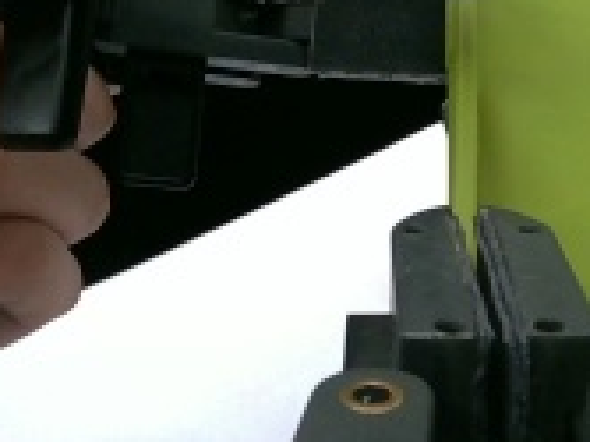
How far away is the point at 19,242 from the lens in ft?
0.523

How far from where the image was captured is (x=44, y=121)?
0.128 meters

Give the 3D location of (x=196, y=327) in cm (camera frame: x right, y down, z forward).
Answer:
(-5.3, 5.9, 44.0)

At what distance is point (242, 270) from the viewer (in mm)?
497

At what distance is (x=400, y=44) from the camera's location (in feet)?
0.551

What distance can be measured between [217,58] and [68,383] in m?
0.286

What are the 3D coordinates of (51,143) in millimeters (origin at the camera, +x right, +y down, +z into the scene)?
(-38, -12, 129)

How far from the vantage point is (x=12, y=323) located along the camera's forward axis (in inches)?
6.74

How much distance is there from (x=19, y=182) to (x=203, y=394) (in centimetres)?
22.8

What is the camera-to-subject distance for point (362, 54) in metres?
0.171

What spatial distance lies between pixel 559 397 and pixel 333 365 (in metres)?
0.287

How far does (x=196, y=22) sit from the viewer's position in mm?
178

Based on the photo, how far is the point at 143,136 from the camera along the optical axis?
7.55 inches

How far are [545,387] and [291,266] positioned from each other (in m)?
0.410

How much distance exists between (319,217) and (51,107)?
0.416m

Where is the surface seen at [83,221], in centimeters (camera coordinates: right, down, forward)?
(-4.4, 0.0, 16.9)

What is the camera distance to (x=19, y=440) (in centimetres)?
38.1
